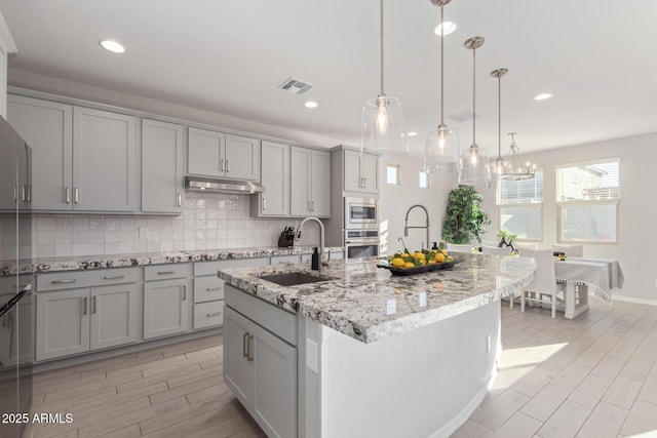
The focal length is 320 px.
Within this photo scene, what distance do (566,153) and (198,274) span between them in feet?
21.4

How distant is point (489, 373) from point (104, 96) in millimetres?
4503

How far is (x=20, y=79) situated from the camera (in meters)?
3.00

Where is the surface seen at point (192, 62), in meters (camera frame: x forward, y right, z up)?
(2.80, -1.20, 1.38)

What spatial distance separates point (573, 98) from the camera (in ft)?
11.7

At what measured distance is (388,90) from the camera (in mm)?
3404

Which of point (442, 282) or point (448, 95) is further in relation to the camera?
point (448, 95)

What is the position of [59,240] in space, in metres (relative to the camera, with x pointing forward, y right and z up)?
(3.13, -2.65, -0.21)

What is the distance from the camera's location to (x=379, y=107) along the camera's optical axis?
6.18 ft

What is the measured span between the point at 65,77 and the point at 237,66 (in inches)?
70.4

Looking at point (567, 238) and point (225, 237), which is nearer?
point (225, 237)

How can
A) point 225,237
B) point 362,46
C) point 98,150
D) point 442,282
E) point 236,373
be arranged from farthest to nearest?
1. point 225,237
2. point 98,150
3. point 362,46
4. point 236,373
5. point 442,282

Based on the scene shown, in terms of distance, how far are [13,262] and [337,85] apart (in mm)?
2866

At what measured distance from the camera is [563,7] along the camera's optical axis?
2059 mm

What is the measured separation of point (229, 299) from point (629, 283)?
634 cm

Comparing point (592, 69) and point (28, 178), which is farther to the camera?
point (592, 69)

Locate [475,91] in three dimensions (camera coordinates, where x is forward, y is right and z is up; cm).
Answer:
(341, 158, 136)

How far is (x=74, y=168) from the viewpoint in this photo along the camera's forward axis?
2975 millimetres

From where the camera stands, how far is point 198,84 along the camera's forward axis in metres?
3.26

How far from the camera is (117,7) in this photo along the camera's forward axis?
82.4 inches

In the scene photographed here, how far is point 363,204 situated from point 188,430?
3628 millimetres

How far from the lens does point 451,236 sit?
697 cm

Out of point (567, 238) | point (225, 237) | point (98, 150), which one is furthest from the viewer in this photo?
point (567, 238)
